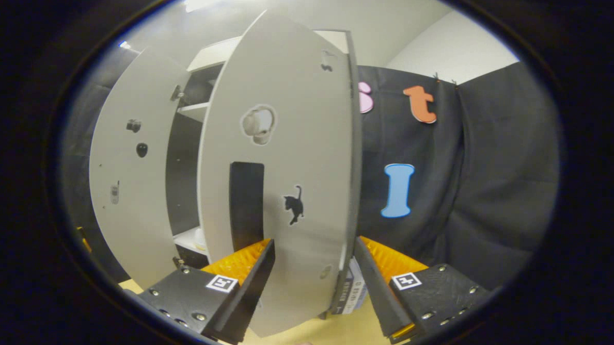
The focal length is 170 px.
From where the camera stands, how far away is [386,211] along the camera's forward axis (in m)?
0.81

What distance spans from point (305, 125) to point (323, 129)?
0.04 metres

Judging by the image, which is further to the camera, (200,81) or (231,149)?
(200,81)

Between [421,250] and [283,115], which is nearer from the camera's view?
[283,115]

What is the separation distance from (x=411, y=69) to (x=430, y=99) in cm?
92.6

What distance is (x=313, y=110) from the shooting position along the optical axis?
0.26 metres

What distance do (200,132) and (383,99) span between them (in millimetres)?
948

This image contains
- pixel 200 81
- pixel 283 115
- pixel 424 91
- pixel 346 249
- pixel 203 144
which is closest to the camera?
pixel 203 144

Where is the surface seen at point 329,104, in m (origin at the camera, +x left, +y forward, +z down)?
(-0.041, 0.286, -0.145)

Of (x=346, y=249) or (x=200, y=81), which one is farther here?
(x=200, y=81)

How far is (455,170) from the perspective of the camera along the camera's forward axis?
697 millimetres

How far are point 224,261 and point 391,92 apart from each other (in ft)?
3.57

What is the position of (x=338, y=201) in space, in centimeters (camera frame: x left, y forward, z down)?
(-5.9, 30.3, 6.2)

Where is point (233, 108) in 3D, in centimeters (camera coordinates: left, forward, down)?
(8.6, 16.6, -8.4)

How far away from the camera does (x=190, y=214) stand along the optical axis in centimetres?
49.2

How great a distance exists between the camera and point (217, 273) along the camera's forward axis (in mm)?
74

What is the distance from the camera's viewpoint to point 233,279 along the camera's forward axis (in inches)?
2.58

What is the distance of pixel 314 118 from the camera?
0.26 metres

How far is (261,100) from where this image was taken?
19.4 cm

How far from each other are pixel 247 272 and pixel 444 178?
1.03 meters

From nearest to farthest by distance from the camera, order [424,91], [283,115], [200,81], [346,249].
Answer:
[283,115] < [346,249] < [200,81] < [424,91]

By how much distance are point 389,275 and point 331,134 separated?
0.26m

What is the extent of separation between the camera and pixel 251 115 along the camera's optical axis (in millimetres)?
186
